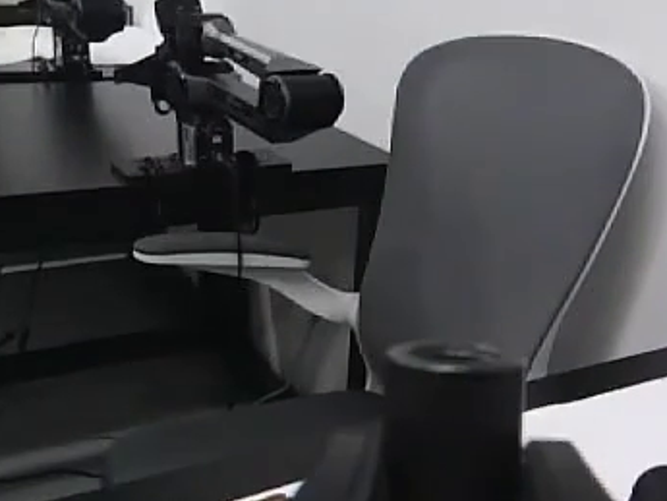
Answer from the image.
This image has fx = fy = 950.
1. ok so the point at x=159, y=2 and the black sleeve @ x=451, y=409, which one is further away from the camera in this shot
the point at x=159, y=2
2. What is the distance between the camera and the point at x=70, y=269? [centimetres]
272.2 centimetres
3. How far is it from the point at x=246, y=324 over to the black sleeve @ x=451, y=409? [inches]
85.2 inches
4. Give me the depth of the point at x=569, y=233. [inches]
41.2 inches
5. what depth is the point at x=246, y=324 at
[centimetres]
225.3 centimetres
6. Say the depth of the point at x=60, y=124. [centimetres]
173.8 centimetres
